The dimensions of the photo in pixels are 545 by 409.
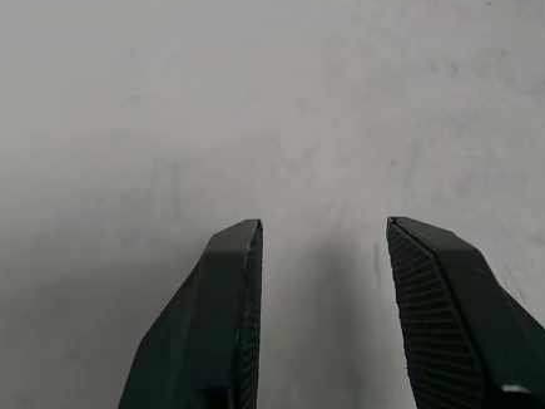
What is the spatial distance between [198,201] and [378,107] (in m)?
0.064

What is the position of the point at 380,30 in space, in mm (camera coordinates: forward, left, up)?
(170, -37, 60)

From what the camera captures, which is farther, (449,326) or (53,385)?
(53,385)

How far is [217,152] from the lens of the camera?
134 millimetres

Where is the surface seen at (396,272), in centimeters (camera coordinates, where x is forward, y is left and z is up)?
(10.9, -2.7, -1.5)

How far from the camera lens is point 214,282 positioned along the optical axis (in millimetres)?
76

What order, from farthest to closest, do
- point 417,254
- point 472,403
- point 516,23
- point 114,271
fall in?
point 516,23 > point 114,271 > point 417,254 > point 472,403

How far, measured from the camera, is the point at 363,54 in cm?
16.2

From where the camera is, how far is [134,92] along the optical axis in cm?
14.2

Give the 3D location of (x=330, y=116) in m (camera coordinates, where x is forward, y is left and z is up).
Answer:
(0.146, -0.017, 0.026)

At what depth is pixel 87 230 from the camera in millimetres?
118

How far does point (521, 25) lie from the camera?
0.182 metres

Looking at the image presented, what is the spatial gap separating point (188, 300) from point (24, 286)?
0.180 feet

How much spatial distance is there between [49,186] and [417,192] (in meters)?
0.096

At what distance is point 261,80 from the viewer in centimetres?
15.0

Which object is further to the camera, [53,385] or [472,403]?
[53,385]

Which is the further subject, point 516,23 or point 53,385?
point 516,23

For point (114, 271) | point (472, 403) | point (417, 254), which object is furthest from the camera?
point (114, 271)

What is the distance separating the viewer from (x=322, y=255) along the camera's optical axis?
0.120m

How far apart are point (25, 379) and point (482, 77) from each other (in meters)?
0.156

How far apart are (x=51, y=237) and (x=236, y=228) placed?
1.76 inches

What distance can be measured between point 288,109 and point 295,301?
0.060 m

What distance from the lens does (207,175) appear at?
0.130 meters
